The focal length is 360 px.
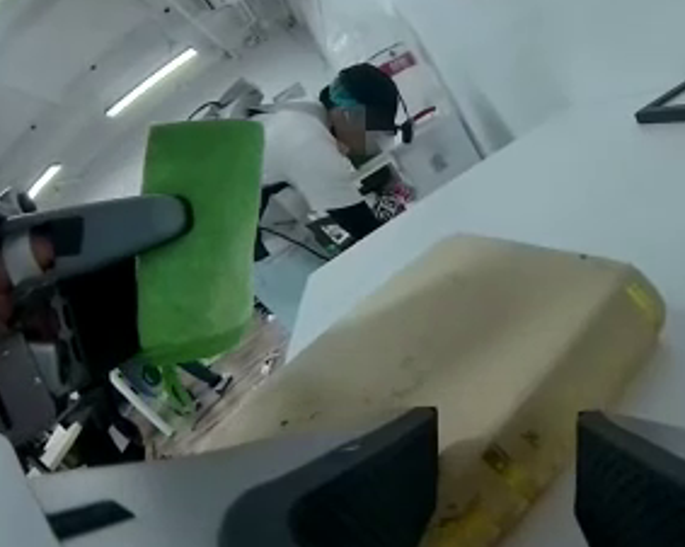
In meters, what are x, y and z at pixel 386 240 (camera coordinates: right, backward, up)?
(0.065, -0.574, 0.050)

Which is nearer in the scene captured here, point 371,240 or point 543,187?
point 543,187

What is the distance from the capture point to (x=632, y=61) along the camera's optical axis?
14.32 inches

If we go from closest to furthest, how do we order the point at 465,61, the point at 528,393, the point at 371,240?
the point at 528,393, the point at 371,240, the point at 465,61

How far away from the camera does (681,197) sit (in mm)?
175

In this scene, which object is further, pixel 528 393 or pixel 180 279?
pixel 180 279

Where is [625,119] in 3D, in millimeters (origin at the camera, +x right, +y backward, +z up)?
(351, -344, 202)

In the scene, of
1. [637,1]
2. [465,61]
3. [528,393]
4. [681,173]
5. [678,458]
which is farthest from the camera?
[465,61]

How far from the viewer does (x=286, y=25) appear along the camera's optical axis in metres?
4.503

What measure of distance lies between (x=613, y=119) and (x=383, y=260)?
382 mm

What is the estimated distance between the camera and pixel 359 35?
1.293 metres

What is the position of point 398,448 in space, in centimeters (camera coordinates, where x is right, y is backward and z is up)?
(1.1, -9.0, -4.4)

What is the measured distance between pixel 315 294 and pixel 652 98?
0.582 metres

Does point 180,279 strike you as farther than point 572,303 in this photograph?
Yes

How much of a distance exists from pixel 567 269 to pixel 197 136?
0.741ft

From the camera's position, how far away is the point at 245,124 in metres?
0.236

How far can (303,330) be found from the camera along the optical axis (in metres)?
0.483

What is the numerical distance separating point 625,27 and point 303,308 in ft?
2.086

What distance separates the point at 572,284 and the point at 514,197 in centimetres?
28.9

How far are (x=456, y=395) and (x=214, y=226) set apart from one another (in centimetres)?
17.2

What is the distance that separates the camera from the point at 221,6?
3484mm

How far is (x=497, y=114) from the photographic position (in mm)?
973

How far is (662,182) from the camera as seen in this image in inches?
8.01
